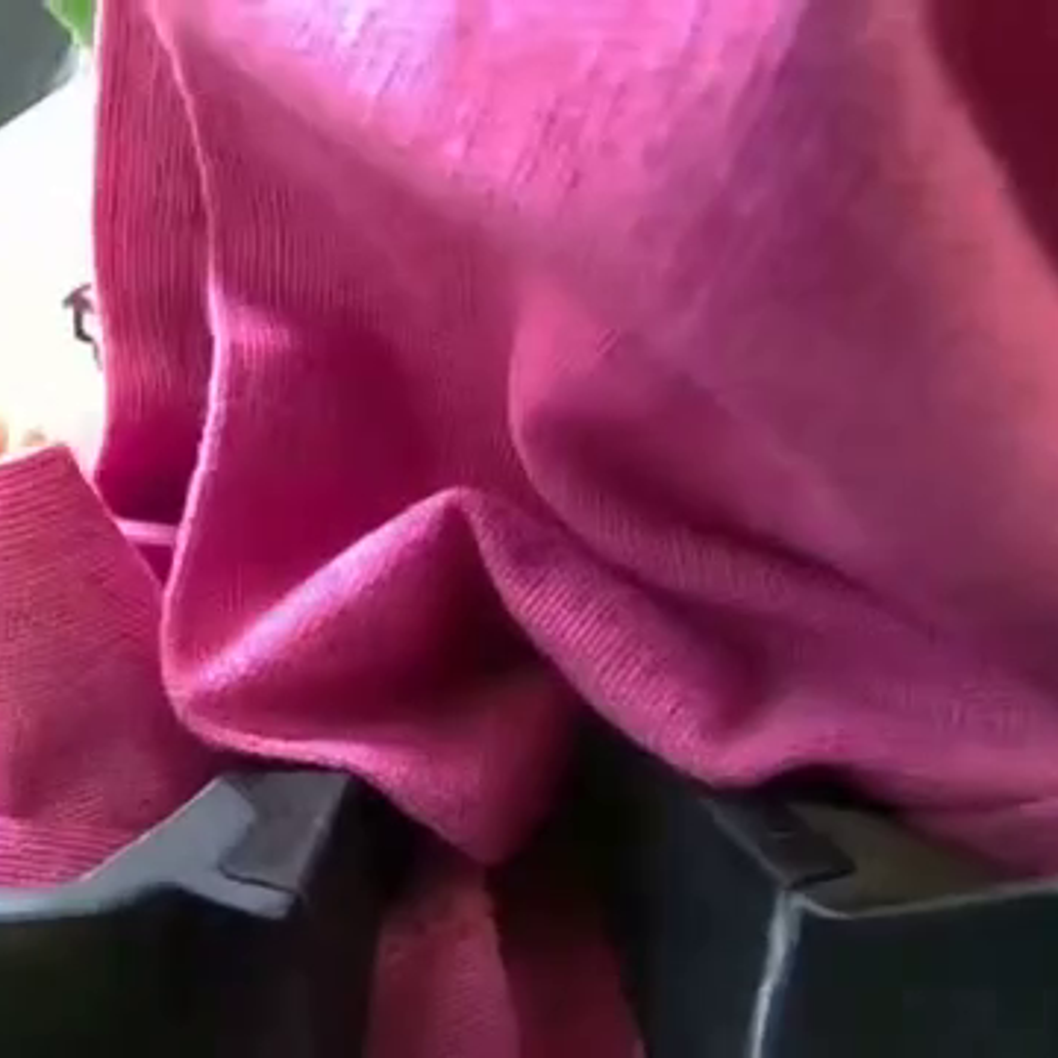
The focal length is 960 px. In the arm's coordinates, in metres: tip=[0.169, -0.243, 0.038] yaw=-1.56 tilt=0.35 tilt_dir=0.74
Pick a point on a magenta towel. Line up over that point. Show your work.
Magenta towel: pixel (621, 442)
Spot straight below the gripper: (494, 691)
Error right in the image ~ 0.013 m
Error up in the image ~ 0.029 m
Image right, in the arm's axes = (cos(yaw), sin(yaw)) = (cos(-1.56), sin(-1.56)) = (0.011, -1.000)
Image up, in the arm's axes = (-sin(yaw), cos(yaw)) = (1.000, 0.011)
Move = error right * image right + error up * image up = 0.013 * (0.011, -1.000) + 0.029 * (1.000, 0.011) = (0.029, -0.013) m
Target = tip + move = (0.169, -0.243) + (0.029, -0.013) = (0.198, -0.256) m
Distance to move = sqrt(0.029**2 + (-0.013)**2) = 0.032 m
Lined up already (within 0.02 m)? 0.032 >= 0.02, so no
